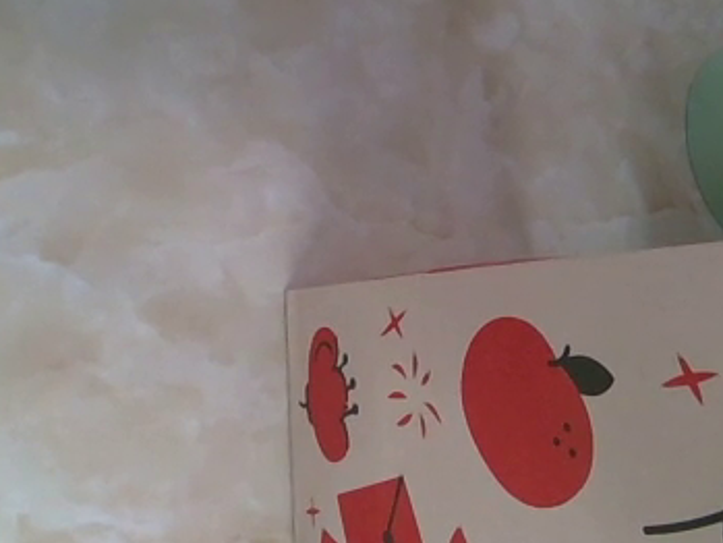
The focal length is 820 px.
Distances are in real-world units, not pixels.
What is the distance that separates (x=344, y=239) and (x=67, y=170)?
9.5cm

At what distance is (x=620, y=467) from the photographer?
0.496 feet

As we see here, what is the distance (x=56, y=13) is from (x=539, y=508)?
0.633ft

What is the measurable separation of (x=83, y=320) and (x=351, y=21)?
14.2cm

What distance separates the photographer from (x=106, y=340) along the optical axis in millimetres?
240

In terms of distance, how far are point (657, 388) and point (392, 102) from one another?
0.179 meters

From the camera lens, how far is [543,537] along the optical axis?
0.169 metres

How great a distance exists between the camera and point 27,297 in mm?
229

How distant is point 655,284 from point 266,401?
5.92 inches

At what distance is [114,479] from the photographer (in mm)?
238

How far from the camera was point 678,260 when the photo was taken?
0.457 feet

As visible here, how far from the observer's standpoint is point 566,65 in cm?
34.4

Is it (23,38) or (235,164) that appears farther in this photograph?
(235,164)

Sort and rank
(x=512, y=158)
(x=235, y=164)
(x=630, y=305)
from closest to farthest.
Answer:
(x=630, y=305)
(x=235, y=164)
(x=512, y=158)

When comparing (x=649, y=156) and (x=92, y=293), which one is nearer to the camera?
(x=92, y=293)

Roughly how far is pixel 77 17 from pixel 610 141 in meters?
0.225

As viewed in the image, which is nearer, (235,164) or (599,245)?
(235,164)

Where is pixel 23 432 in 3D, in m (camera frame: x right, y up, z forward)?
(-0.094, -0.044, 0.226)

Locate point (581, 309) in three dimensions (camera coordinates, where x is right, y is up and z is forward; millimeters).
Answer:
(41, -7, 158)

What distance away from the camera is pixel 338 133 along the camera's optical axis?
28.5 centimetres

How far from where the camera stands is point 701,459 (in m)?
0.137

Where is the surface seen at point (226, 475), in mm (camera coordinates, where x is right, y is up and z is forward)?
(-41, -62, 255)

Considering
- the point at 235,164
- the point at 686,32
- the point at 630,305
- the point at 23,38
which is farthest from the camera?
the point at 686,32
